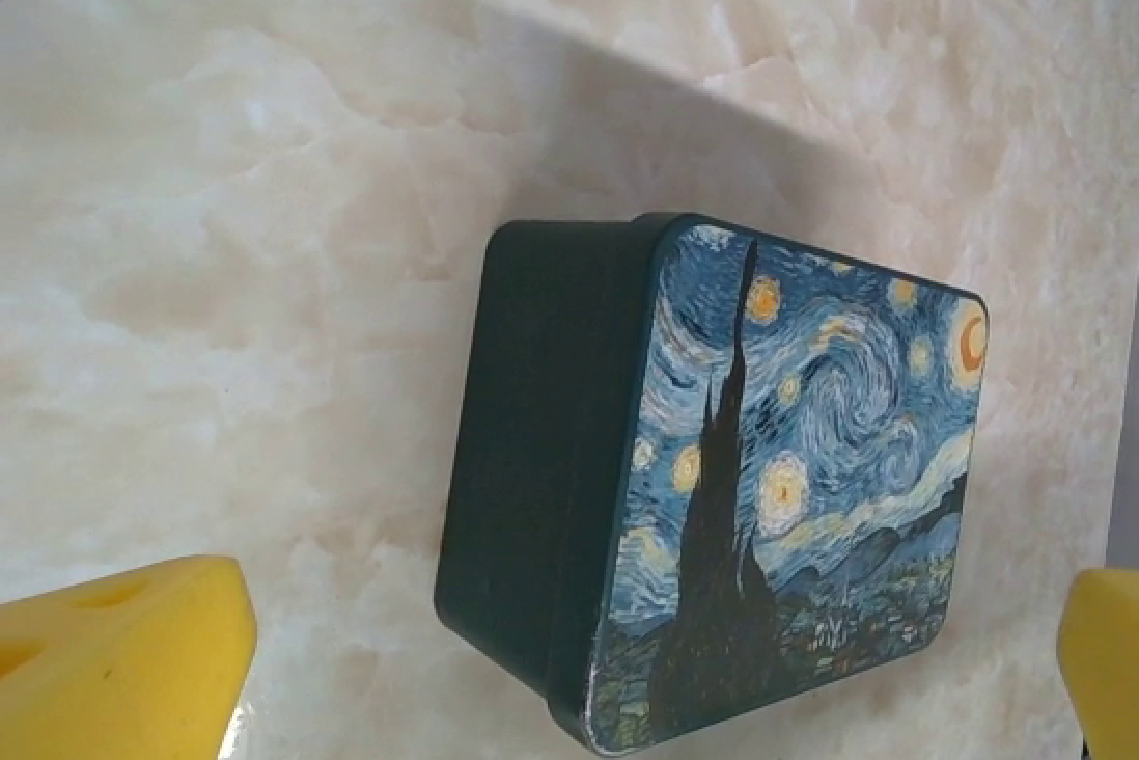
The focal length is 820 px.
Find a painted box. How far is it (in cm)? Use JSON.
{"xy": [716, 435], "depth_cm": 20.3}
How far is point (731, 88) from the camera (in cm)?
30.6
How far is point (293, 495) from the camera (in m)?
0.207
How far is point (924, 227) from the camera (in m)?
0.411
